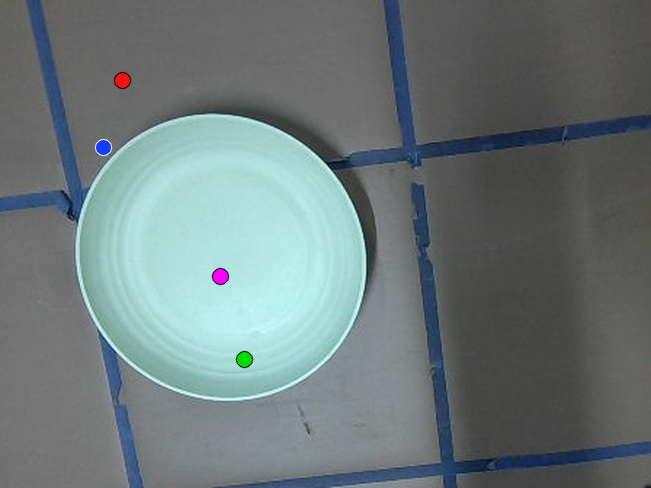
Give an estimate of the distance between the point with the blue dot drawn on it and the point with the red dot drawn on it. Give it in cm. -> It comes to 5 cm.
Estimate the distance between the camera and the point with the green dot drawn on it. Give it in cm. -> The camera is 50 cm from the point with the green dot drawn on it.
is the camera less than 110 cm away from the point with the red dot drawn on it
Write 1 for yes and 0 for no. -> 1
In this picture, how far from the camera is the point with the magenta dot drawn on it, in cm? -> About 49 cm from the camera.
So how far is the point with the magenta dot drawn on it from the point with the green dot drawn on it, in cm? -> It comes to 6 cm.
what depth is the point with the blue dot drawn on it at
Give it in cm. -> Its depth is about 49 cm.
